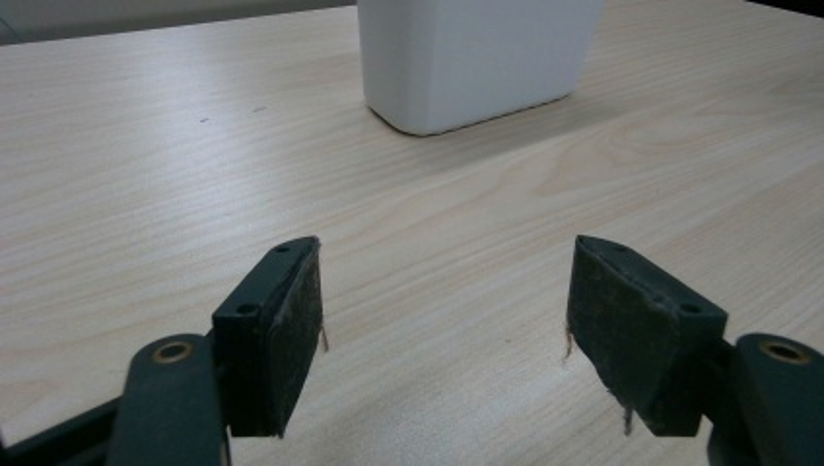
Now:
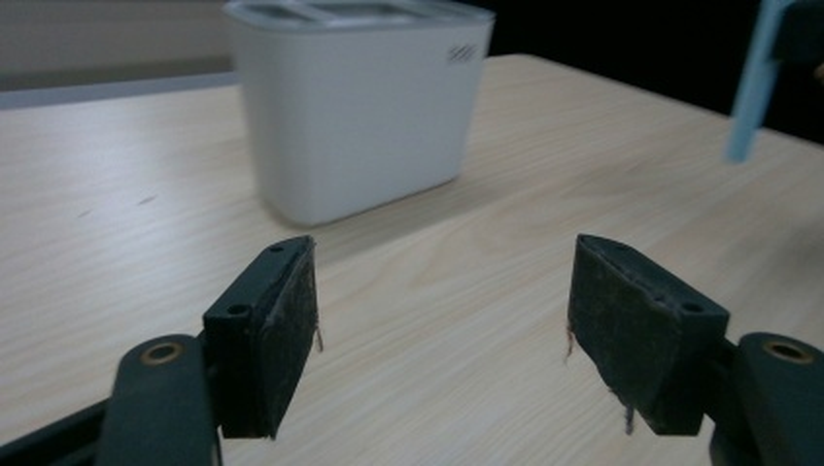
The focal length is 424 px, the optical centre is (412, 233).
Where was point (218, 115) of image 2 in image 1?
[311, 36]
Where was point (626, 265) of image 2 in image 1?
on the gripper
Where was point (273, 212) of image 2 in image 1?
[382, 122]
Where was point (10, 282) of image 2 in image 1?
[146, 176]
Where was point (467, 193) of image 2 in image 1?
[583, 109]
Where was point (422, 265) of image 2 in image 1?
[545, 175]
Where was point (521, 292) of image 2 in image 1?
[660, 205]
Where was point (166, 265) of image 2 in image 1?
[283, 166]
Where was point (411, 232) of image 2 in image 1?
[527, 143]
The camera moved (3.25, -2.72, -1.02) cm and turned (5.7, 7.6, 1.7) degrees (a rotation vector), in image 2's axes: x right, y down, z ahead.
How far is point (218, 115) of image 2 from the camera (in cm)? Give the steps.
Match in image 1: (311, 36)
Lens distortion: small
Corrected for the turn = (311, 36) rotated by (-5.7, -7.6, -1.7) degrees = (249, 82)
Parallax in y = 82 - 115 = -33 px
Pixels from centre = 82 - 233 = -151 px
Depth = (focal length × move down - pixels from centre × move ahead) / parallax = (424 × (-2.72) - (-151) × (-1.02)) / (-33) = (-1153.28 - 154.02) / (-33) = -1307.3 / (-33) = 39.6 cm
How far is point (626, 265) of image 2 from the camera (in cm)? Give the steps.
Match in image 1: it moves with the camera, so can't triangulate
Depth by eye ≈ 7.4 cm
